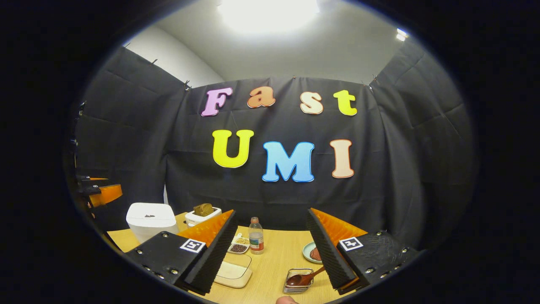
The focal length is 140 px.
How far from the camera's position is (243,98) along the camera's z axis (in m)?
1.050

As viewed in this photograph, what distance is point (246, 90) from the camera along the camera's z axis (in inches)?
41.88

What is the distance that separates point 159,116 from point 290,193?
141.6 centimetres

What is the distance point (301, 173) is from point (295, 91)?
76.4 centimetres

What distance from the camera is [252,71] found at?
2163 mm

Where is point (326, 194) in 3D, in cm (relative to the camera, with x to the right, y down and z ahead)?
(37.1, 30.7, 82.3)

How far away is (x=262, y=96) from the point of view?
1.037 metres

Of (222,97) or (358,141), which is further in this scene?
(222,97)

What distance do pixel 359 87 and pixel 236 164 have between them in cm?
139.9

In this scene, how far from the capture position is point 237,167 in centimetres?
95.5

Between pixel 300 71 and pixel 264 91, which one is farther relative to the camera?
pixel 300 71

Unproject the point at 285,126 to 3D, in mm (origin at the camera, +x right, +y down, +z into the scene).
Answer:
(105, -231, 966)

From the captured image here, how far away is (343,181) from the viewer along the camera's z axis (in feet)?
2.677

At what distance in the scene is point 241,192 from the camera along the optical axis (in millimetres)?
920

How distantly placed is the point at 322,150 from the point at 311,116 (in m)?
0.306

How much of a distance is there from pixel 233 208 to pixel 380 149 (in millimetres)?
1178

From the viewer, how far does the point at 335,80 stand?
103.1 centimetres

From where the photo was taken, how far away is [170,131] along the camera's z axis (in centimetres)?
103.4

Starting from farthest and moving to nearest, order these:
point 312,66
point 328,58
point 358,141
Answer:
1. point 312,66
2. point 328,58
3. point 358,141

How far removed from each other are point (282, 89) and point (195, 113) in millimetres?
818

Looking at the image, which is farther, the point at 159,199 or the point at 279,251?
the point at 159,199

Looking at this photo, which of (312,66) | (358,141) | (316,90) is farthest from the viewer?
(312,66)

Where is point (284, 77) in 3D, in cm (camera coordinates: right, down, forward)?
(12.4, -81.8, 108.9)
